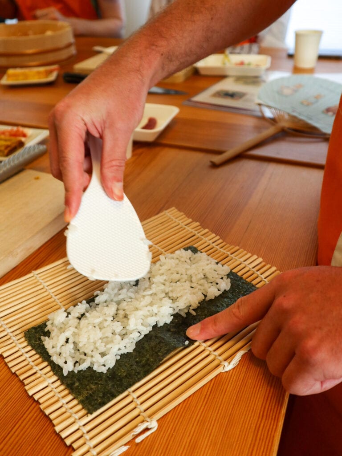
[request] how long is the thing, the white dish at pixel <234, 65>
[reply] 157 mm or so.
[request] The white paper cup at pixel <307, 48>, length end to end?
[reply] Probably 79 mm.
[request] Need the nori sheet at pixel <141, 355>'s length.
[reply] It's 177 mm long.
